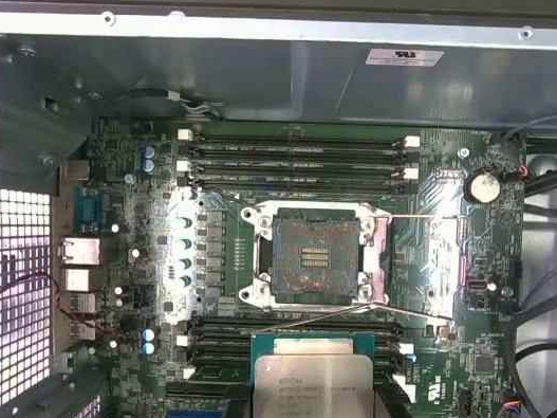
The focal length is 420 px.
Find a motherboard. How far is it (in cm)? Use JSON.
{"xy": [216, 234], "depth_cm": 28.6}
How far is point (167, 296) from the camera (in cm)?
29.3
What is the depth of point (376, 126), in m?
0.284
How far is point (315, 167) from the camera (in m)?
0.287
